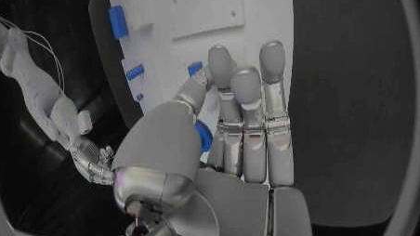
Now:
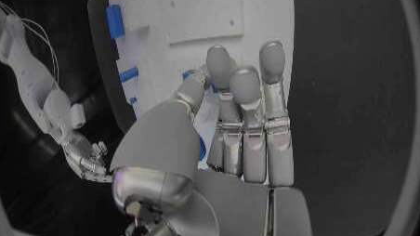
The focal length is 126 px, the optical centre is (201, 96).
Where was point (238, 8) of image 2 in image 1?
[238, 0]
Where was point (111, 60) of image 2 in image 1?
[116, 60]
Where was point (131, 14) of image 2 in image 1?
[134, 13]
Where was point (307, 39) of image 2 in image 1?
[307, 26]
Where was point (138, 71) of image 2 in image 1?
[144, 68]
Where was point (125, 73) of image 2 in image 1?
[131, 72]
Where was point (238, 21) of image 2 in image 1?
[239, 12]
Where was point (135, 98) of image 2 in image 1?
[141, 95]
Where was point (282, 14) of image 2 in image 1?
[281, 3]
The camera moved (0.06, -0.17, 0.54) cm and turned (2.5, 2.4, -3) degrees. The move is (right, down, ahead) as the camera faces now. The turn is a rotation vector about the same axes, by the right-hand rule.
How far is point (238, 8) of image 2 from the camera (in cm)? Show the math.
Match in image 1: (238, 0)
Lens distortion: too large to triangulate
Depth ≈ 10.7 cm
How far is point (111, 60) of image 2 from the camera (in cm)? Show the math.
Match in image 1: (116, 60)
Lens distortion: too large to triangulate
Depth ≈ 37.0 cm
